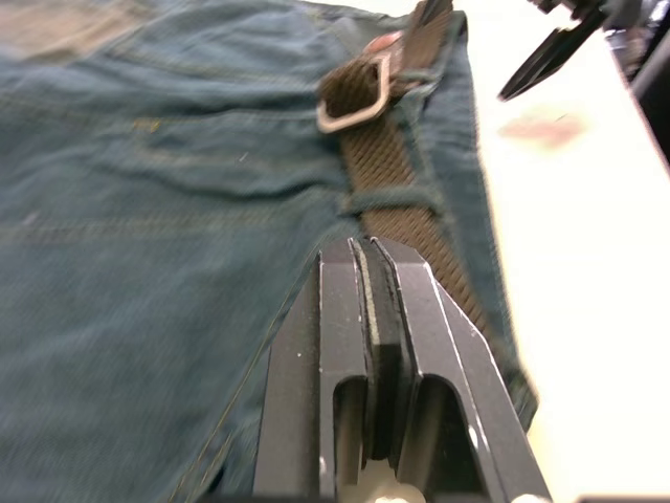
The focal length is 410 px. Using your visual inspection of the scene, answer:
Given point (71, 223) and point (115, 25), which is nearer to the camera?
point (71, 223)

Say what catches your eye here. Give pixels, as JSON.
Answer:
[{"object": "buckle", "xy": [350, 101]}]

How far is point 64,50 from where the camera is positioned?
0.32 meters

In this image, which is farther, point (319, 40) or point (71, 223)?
point (319, 40)

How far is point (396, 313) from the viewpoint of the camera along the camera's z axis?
65 mm

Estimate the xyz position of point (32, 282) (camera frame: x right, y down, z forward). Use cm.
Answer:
(-13.8, 1.6, 18.9)

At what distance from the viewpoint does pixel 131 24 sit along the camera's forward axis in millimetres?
356

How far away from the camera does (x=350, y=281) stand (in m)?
0.07

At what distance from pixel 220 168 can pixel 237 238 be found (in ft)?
0.17

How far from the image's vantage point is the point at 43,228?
8.09 inches

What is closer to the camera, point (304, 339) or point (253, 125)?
point (304, 339)

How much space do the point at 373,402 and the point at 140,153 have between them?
8.78 inches

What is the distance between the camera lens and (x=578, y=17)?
25.6 centimetres

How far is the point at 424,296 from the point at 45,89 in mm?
310

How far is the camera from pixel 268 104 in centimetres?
28.3

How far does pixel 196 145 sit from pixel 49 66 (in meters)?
0.16

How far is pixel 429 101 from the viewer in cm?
28.1

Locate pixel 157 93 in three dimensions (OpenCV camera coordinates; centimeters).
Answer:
(-11.9, -10.6, 28.3)
